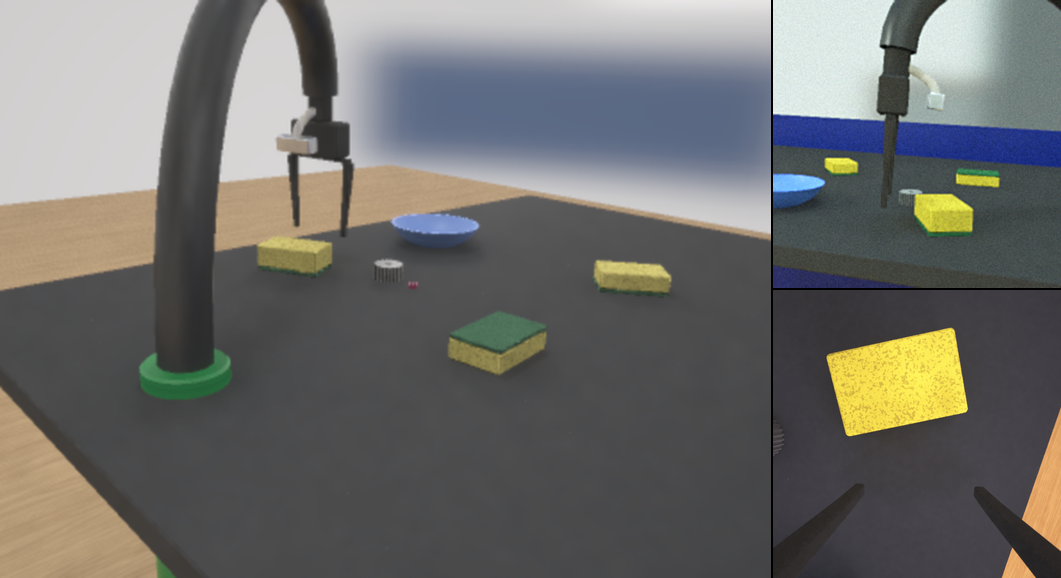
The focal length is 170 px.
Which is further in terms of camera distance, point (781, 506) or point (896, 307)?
point (781, 506)

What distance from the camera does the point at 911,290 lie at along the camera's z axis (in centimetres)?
16.5

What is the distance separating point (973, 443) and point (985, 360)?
0.085 meters

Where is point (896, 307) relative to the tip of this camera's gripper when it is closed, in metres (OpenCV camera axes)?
(-0.022, -0.169, 0.022)

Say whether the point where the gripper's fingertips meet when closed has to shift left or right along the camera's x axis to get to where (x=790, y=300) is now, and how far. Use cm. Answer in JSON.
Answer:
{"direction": "left", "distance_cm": 12.3}

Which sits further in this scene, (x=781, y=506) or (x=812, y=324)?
(x=781, y=506)

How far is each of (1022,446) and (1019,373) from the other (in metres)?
0.076

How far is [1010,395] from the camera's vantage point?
0.177m

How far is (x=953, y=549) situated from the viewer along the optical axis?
197mm

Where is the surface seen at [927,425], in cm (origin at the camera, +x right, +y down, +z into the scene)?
(1.1, -0.9, 18.0)

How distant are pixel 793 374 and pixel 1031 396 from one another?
0.794ft

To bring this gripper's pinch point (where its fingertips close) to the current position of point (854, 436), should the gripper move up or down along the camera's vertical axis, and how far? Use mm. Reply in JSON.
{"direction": "up", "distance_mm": 45}

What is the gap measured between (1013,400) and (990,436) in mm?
43

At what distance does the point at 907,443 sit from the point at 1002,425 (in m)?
0.100

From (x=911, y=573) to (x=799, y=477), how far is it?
167mm

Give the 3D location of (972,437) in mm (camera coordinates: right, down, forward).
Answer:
(58, 4, 182)

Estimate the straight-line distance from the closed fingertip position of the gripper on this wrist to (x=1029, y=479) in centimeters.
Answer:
12.8

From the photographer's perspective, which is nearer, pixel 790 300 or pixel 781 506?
pixel 790 300

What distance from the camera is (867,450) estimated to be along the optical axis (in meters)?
0.183

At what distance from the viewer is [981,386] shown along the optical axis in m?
0.176

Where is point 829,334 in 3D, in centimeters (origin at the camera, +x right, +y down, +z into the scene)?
(-8.5, -9.7, 16.9)

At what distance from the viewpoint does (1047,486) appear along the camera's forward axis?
37.22 inches

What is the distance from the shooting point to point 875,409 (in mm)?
138

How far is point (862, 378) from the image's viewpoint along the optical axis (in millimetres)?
135

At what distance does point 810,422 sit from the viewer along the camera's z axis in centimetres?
17.9
